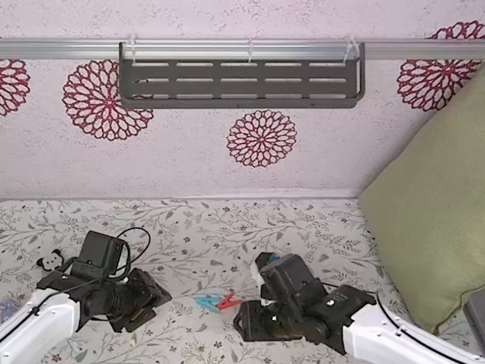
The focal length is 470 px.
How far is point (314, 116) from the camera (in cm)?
111.2
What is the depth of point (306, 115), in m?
1.110
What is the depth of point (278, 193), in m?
1.273
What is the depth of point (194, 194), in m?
1.268
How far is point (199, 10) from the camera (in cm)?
91.3
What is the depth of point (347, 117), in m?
1.111
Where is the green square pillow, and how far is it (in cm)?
(477, 199), 87.0 cm
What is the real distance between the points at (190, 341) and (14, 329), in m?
0.502
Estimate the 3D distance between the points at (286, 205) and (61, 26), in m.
0.681
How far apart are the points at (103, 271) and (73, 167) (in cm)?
58.2
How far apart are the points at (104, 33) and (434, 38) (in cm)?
67.2
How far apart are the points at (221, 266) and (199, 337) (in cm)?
20.1
